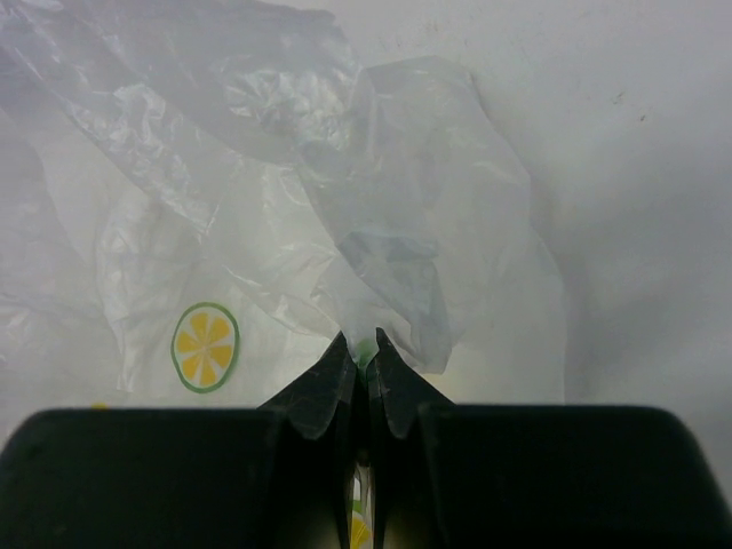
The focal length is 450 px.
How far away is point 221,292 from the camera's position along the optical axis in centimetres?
30.7

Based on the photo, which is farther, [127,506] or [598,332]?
[598,332]

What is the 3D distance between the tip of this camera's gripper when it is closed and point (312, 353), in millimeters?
126

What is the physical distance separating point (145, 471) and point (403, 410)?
0.054 metres

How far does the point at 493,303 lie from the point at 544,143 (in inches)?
3.35

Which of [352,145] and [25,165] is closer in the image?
[352,145]

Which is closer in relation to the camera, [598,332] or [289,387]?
[289,387]

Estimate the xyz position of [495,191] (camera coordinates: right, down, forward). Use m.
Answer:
(0.070, -0.042, 0.234)

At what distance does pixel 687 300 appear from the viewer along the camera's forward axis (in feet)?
0.607

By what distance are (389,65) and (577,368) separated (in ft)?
0.668

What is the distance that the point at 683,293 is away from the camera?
7.33 inches

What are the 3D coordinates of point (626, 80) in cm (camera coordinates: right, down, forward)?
(12.6, -9.2, 21.3)

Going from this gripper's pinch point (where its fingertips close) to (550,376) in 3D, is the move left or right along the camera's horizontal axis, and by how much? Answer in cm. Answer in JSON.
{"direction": "right", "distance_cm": 8.7}

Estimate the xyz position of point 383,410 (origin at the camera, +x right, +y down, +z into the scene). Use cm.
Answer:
(0.4, 2.4, 7.8)

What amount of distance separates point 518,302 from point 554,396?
0.046 meters

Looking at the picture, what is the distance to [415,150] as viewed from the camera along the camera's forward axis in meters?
0.256

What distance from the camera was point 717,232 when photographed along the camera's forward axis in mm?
185

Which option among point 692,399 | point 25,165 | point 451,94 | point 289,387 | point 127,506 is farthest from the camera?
point 25,165

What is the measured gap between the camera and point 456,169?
0.245 m

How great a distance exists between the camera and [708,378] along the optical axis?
17.7cm

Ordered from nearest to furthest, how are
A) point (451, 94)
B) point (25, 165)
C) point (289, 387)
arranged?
point (289, 387) → point (451, 94) → point (25, 165)

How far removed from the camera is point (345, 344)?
0.122 meters

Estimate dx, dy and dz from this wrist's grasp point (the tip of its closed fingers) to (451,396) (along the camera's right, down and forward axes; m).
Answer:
(0.045, 0.042, 0.079)

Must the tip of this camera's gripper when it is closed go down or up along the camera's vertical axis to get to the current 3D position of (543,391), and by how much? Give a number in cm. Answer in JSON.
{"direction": "down", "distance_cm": 3.5}

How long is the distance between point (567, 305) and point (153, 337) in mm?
275

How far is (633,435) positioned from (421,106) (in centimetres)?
25.5

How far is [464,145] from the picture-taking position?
246mm
